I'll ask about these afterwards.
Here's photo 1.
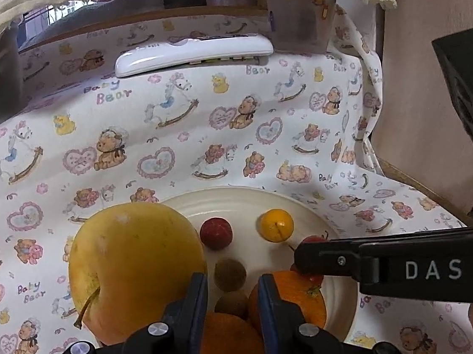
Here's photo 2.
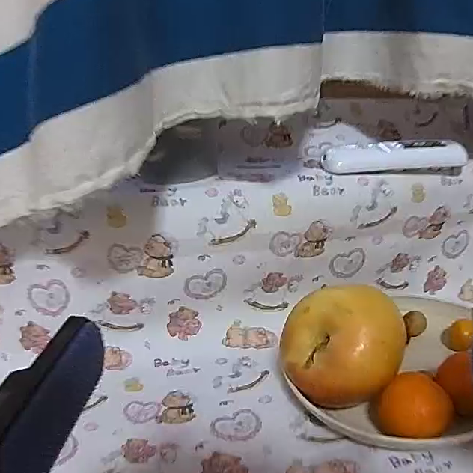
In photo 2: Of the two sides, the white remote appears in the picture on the right.
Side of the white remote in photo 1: left.
